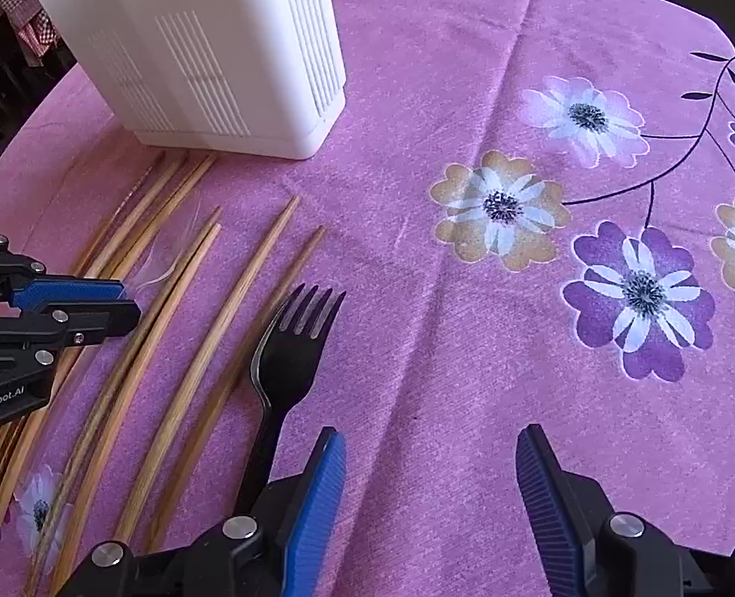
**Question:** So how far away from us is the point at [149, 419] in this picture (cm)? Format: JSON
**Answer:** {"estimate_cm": 17.8}

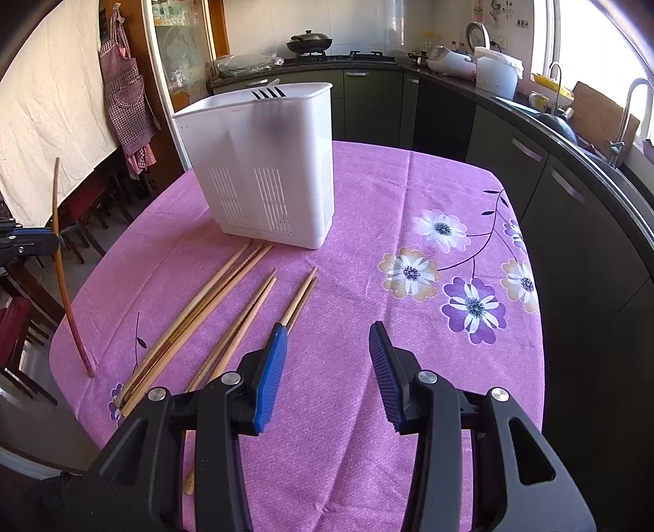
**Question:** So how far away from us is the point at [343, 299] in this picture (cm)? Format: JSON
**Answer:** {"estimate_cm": 22.5}

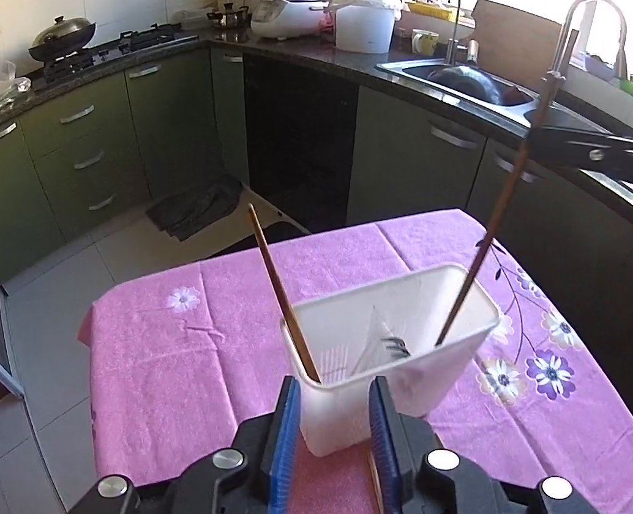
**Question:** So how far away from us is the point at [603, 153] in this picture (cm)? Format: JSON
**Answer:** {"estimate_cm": 12.7}

